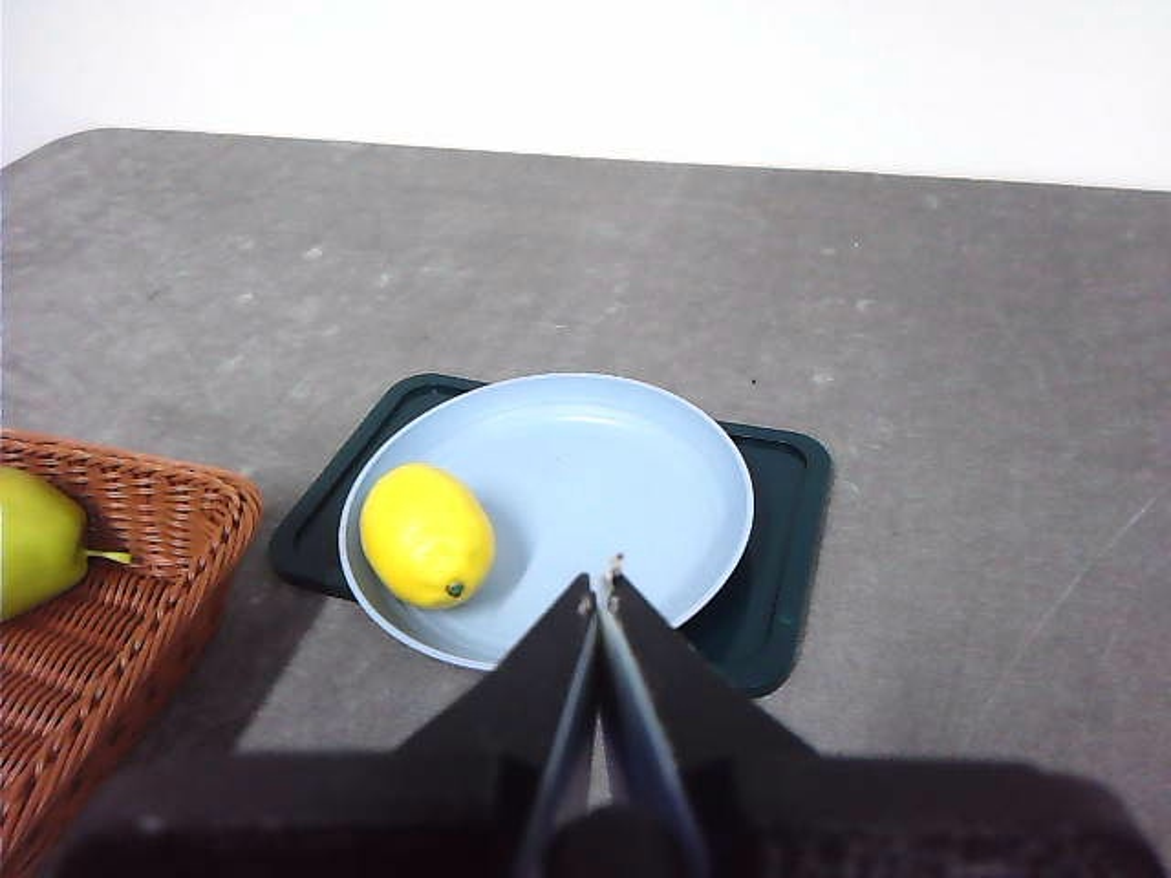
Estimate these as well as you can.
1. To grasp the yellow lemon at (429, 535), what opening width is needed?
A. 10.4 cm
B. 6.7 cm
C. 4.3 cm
B
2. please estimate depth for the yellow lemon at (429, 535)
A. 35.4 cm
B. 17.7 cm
A
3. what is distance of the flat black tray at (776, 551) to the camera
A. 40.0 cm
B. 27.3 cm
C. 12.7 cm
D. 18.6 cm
A
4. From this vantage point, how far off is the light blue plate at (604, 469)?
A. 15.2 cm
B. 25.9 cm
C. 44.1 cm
C
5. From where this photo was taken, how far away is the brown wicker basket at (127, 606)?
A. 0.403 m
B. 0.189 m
A
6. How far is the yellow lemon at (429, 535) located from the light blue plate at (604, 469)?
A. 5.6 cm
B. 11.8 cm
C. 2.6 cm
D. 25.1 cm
B
